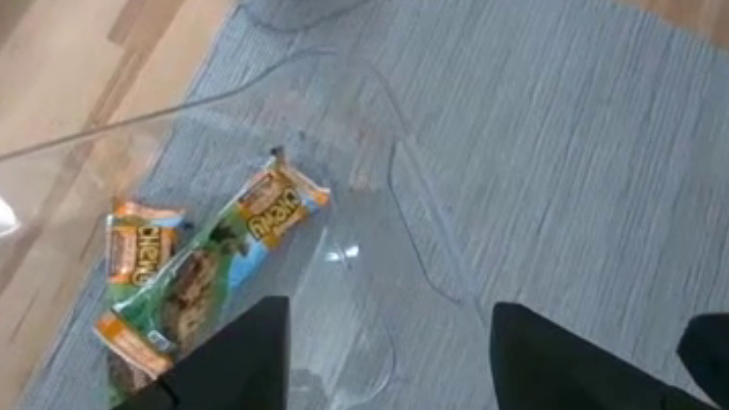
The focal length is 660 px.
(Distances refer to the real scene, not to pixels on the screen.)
| the spot at (82,25) to the spot at (186,239) straight line | 14.2 centimeters |
| the spot at (444,129) to the spot at (556,341) straight line | 32.4 centimeters |
| depth at the spot at (444,129) | 40.5 centimeters |
